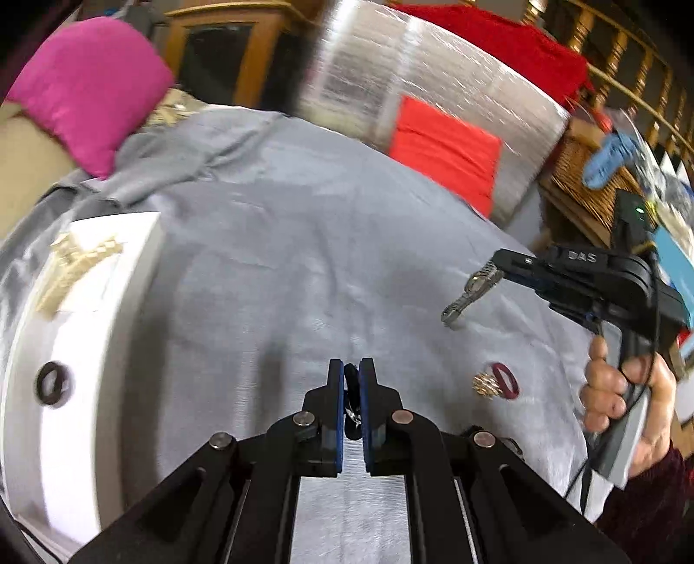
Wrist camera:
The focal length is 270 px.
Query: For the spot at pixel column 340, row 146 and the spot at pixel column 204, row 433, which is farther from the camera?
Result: spot at pixel column 340, row 146
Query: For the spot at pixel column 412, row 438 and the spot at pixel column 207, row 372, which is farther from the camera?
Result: spot at pixel column 207, row 372
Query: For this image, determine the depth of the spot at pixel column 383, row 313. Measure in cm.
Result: 30.7
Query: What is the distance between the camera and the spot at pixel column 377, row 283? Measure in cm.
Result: 34.0
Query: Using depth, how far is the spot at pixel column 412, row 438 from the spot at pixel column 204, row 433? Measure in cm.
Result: 16.6
